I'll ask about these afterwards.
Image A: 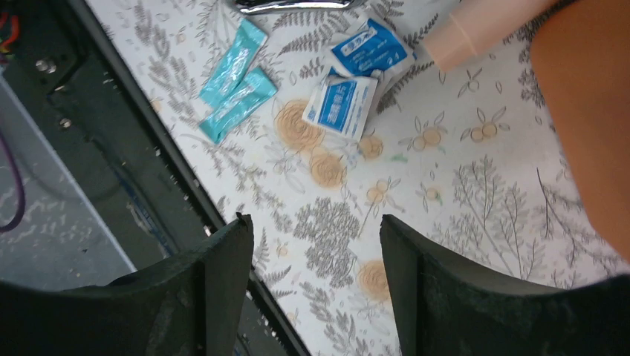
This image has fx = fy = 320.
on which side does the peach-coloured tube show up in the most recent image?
Right.
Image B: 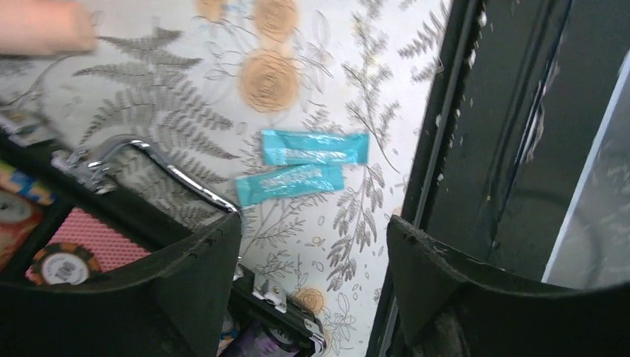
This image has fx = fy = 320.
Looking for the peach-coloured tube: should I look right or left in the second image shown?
Left.
